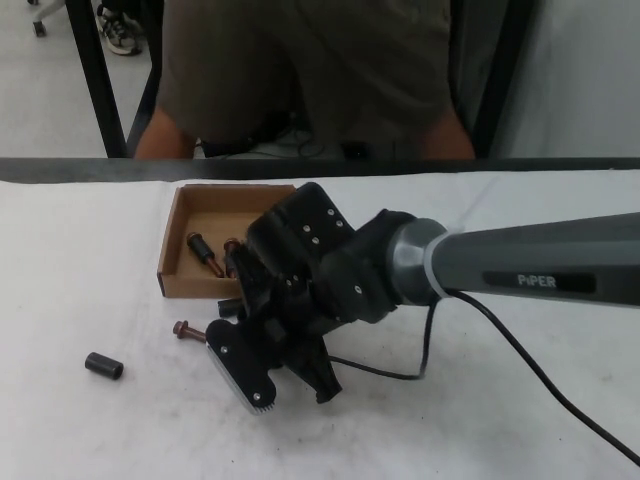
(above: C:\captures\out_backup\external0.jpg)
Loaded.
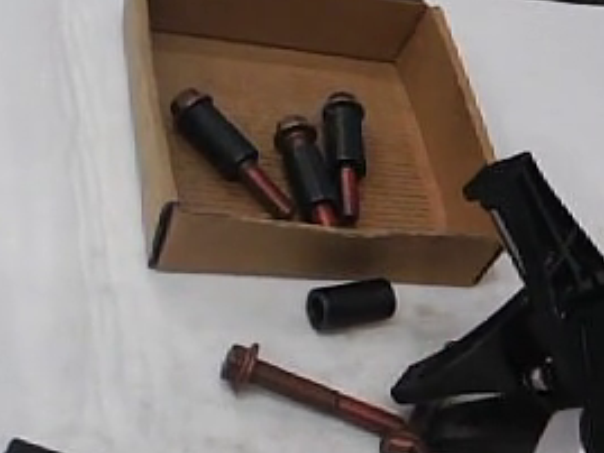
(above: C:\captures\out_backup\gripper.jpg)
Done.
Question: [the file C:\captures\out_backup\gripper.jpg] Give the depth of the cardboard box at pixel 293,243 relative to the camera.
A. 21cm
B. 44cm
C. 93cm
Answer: B

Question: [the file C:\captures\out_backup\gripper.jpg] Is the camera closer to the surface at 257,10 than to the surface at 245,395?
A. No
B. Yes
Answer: A

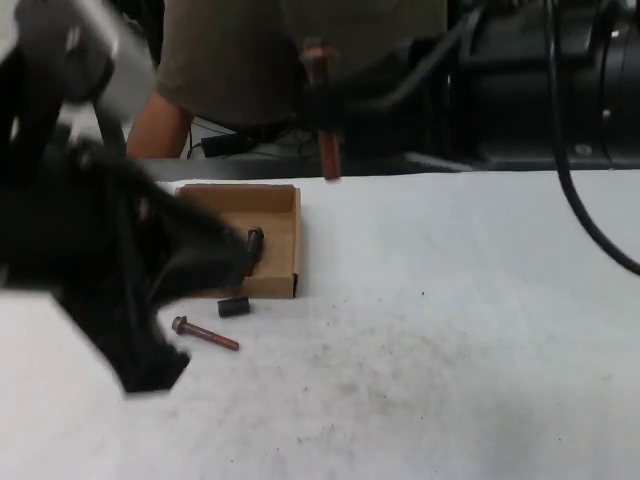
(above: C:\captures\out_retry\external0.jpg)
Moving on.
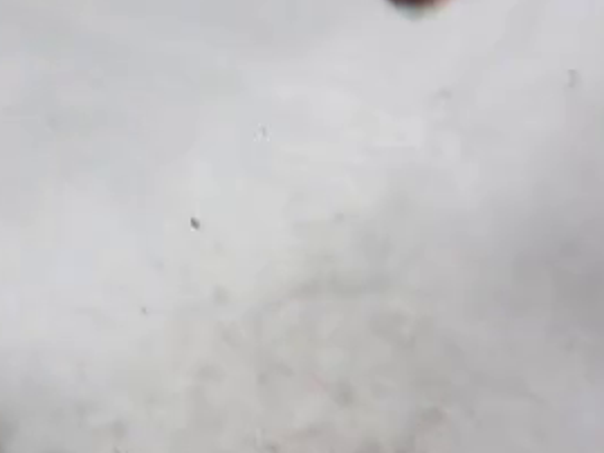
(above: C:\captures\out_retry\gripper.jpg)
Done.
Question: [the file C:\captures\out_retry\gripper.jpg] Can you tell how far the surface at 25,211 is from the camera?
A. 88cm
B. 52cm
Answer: B

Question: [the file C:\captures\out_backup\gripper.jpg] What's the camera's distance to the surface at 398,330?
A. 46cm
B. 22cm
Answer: A

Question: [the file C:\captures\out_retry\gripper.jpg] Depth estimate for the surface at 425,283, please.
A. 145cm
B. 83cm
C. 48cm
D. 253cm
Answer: C

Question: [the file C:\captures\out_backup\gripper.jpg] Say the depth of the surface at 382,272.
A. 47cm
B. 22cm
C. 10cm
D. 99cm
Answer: A

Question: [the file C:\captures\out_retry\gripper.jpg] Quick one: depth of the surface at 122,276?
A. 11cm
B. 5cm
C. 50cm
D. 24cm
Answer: C

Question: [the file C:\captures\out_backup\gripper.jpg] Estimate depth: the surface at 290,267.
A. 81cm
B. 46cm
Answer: B

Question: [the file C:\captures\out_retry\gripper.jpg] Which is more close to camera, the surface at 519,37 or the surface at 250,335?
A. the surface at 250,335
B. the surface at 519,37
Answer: A

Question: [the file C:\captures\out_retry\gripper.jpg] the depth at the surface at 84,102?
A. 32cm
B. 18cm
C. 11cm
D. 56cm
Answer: D

